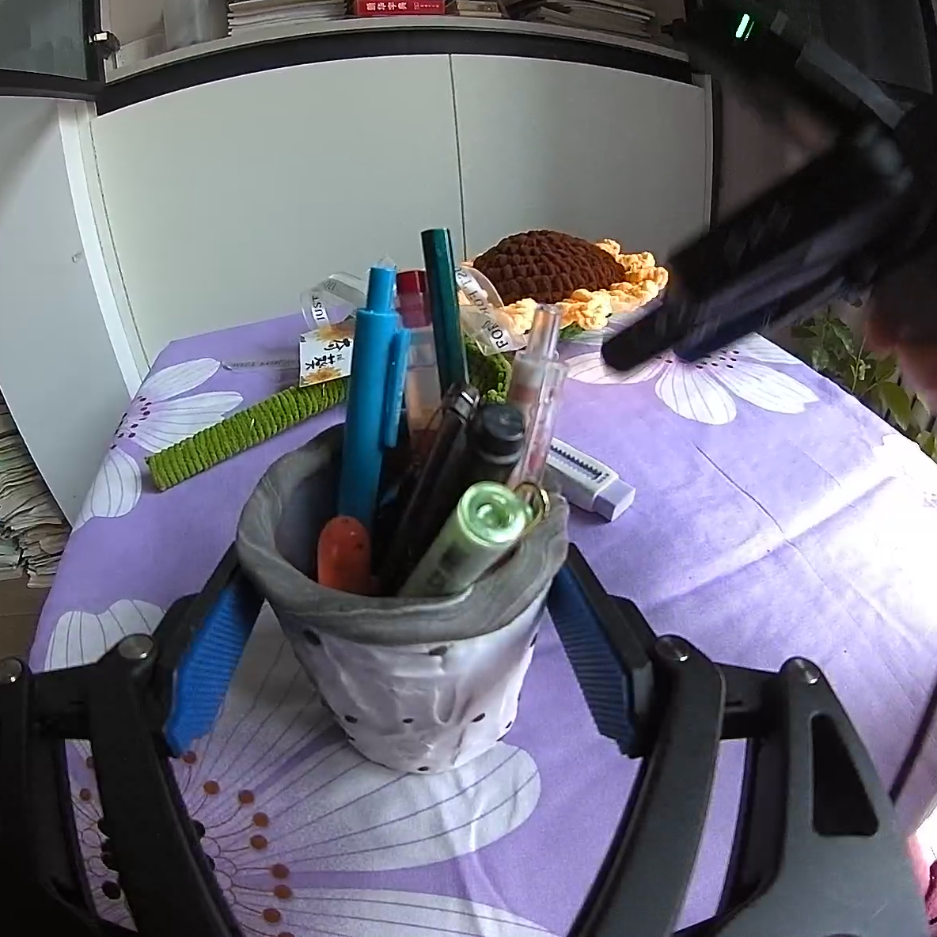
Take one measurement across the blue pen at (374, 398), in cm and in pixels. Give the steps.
True size: about 1.1 cm
Edges: (348, 396), (401, 401)
Apparent size = sqrt((401 - 348)^2 + (401 - 396)^2) = 53 px
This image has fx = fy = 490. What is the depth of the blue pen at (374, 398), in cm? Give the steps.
Depth = focal length * true size / apparent size = 490 * 1.1 / 53 = 10.2 cm
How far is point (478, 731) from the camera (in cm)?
11.3
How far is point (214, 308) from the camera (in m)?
0.66
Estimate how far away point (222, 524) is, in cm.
23.9
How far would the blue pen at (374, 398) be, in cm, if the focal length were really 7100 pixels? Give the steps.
Depth = focal length * true size / apparent size = 7100 * 1.1 / 53 = 147.4 cm
